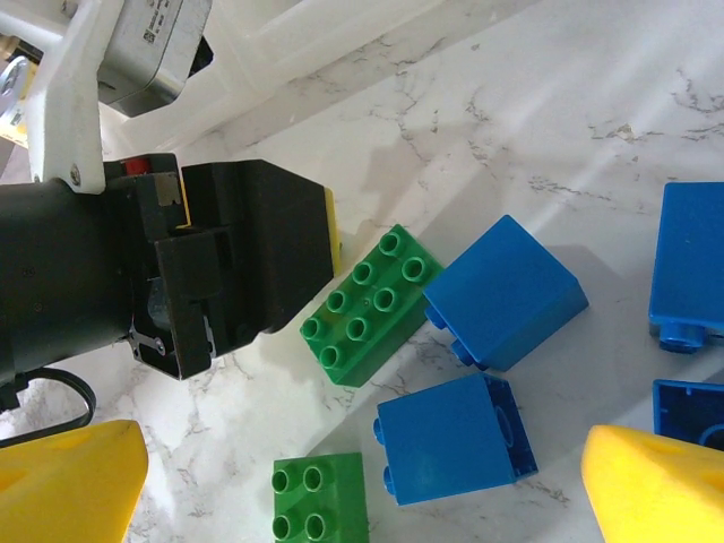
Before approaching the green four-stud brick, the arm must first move 0.6 in to the left and 2.9 in down.
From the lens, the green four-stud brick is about 6.5 in away.
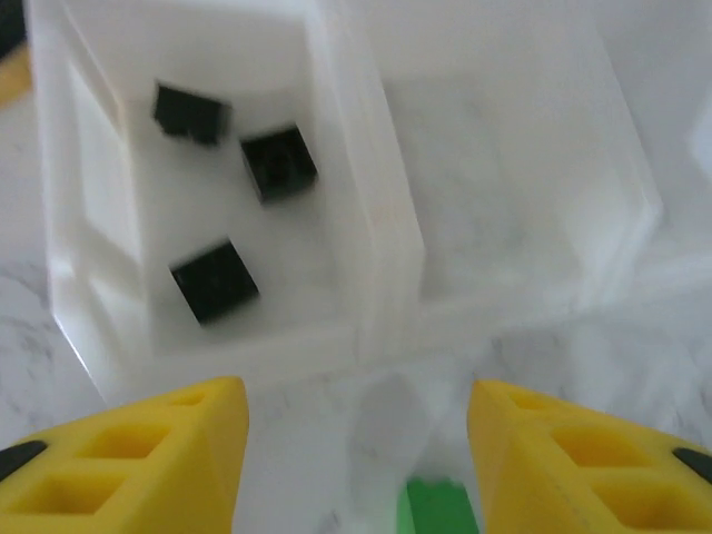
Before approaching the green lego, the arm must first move 1.4 in to the right and 5.1 in down.
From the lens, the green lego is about 8.2 in away.
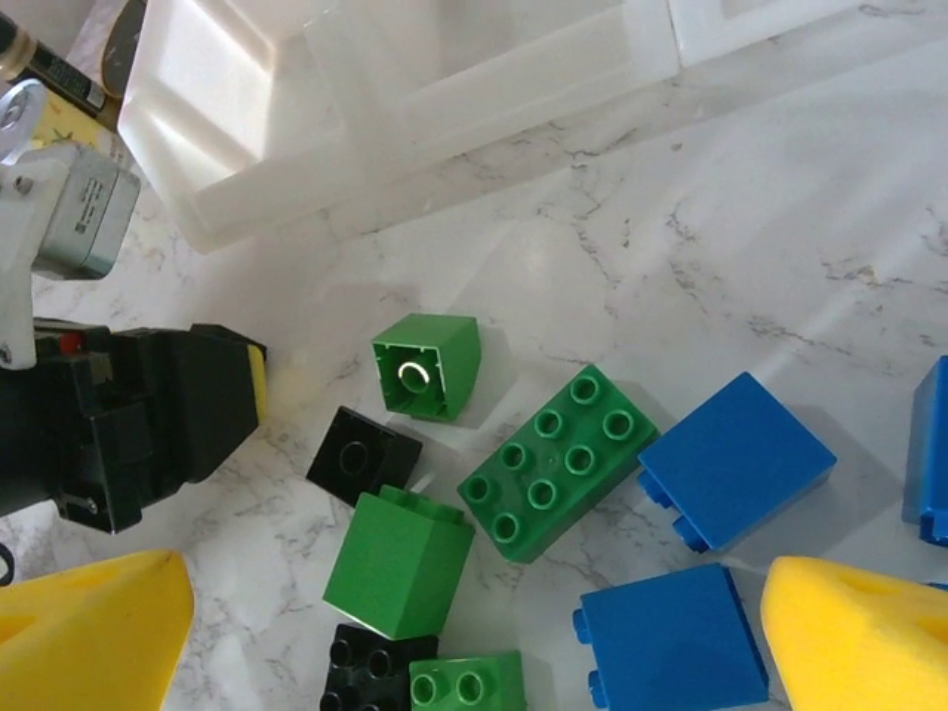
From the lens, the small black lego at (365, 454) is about 8.7 in away.
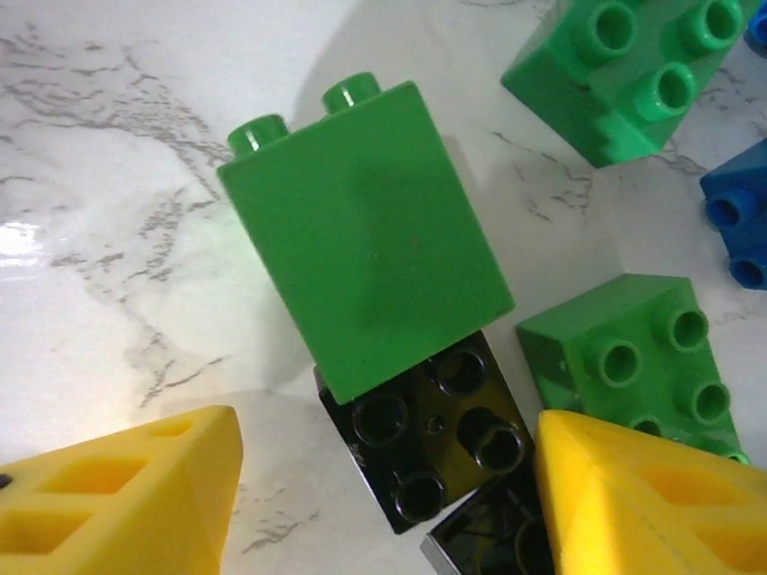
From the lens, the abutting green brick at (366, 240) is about 2.7 in away.
